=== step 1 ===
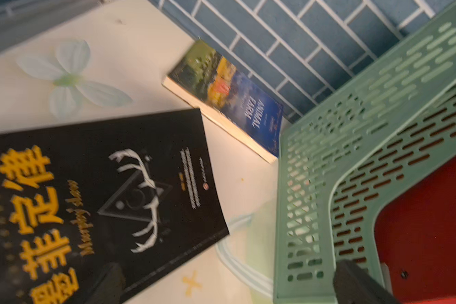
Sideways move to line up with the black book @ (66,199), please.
left 0.128 m
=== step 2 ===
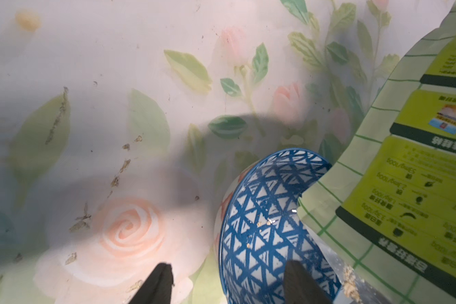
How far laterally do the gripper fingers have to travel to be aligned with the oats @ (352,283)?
right 0.075 m
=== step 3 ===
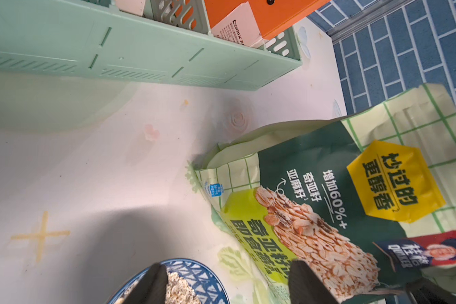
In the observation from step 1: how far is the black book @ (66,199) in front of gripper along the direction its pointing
0.079 m
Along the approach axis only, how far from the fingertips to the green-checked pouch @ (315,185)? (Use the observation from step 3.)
0.081 m
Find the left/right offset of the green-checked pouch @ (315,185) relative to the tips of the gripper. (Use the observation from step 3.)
right 0.068 m
